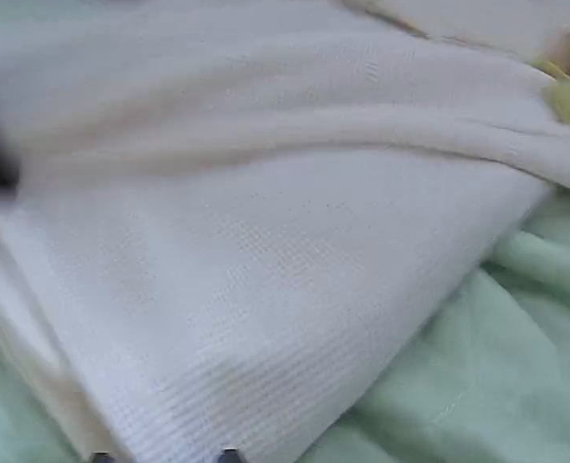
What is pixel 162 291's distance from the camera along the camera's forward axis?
0.545ft

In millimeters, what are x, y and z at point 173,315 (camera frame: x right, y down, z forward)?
(-30, 23, 159)

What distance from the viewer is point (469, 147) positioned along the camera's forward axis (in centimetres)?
24.9

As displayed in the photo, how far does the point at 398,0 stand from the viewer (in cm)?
43.2

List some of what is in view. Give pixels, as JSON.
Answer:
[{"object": "garment", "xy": [254, 259]}]

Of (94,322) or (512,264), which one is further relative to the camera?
(512,264)

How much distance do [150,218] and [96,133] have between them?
0.06 m

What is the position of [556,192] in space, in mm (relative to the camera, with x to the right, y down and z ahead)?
(138, -24, 279)

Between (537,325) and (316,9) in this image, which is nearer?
(537,325)

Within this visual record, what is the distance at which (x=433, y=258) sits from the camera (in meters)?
0.21

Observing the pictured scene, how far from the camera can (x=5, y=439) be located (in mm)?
174

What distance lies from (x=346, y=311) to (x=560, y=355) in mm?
105

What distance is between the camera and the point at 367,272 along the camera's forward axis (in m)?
0.20

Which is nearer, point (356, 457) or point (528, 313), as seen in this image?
point (356, 457)

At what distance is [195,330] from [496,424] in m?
0.12

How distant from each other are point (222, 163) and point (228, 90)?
47mm

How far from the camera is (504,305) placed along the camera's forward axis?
0.23 m

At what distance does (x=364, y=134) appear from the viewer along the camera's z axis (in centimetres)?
24.6
